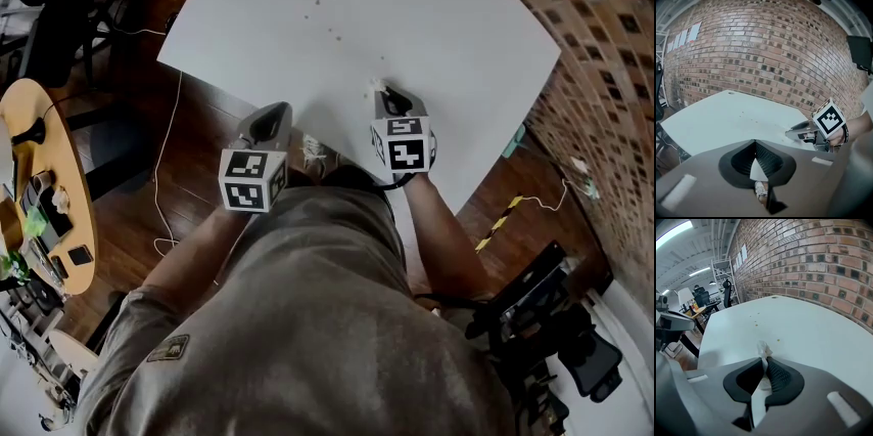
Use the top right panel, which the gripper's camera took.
3D dist the spot at (708,75) to the brick wall at pixel (767,55): 0.654 m.
Euclidean distance the spot at (732,68) to the spot at (713,144): 0.638 m.
the spot at (713,144) depth (from camera): 0.120 m.
the brick wall at pixel (767,55) depth (from camera): 0.480 m.
viewer distance to the spot at (759,107): 0.430 m.
3D dist the spot at (717,117) to the spot at (759,107): 0.269 m.
